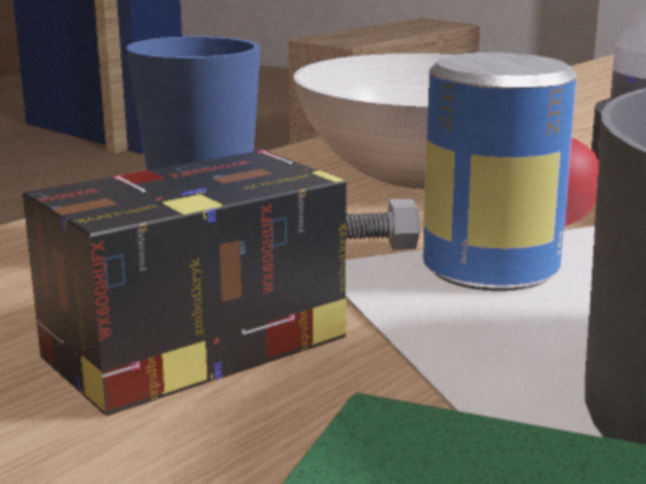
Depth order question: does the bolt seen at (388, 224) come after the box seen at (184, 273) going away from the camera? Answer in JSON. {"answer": true}
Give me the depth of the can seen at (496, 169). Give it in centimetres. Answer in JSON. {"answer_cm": 48.2}
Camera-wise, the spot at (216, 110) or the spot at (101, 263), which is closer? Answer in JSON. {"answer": "spot at (101, 263)"}
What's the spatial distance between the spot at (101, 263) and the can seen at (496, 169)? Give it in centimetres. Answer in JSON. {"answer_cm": 19.9}
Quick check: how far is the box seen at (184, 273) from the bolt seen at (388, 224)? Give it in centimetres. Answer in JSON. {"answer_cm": 18.5}
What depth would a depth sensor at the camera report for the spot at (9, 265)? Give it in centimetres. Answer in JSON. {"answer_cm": 55.4}
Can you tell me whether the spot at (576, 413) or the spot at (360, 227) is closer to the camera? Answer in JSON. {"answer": "spot at (576, 413)"}
